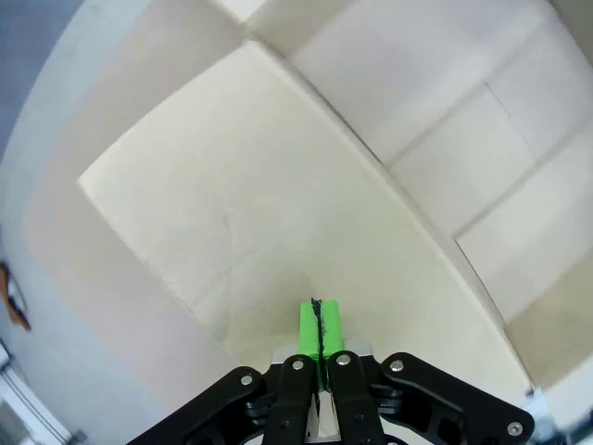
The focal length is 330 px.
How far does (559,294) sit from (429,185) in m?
0.199

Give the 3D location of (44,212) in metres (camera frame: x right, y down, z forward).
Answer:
(-0.361, -0.035, 0.372)

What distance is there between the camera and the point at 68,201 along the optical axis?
35.9 centimetres

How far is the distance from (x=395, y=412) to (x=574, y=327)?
10.96 inches

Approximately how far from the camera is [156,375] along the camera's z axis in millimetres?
432

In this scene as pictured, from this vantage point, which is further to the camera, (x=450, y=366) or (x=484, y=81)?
(x=484, y=81)

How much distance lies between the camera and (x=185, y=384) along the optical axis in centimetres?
42.5

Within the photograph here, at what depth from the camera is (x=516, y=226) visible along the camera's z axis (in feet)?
0.924

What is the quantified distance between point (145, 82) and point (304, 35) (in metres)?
0.168

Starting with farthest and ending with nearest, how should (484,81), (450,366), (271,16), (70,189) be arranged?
(70,189), (484,81), (450,366), (271,16)

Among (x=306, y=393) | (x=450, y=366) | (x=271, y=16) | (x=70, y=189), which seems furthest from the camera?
(x=70, y=189)

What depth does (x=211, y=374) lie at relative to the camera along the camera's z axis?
16.02 inches

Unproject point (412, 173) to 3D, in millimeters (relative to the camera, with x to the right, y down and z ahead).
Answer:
(99, -57, 284)

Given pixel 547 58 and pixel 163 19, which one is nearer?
pixel 547 58

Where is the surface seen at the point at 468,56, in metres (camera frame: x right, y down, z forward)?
(0.147, -0.161, 0.240)

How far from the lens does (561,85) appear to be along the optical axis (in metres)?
0.227

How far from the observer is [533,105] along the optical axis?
24.1 cm

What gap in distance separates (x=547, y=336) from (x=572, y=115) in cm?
22.3

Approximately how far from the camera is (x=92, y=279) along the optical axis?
0.393 meters

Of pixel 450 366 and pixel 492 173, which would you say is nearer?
pixel 450 366

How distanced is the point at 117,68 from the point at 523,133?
41.6 centimetres

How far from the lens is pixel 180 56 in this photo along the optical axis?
0.279 m

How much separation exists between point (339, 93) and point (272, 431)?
266 mm
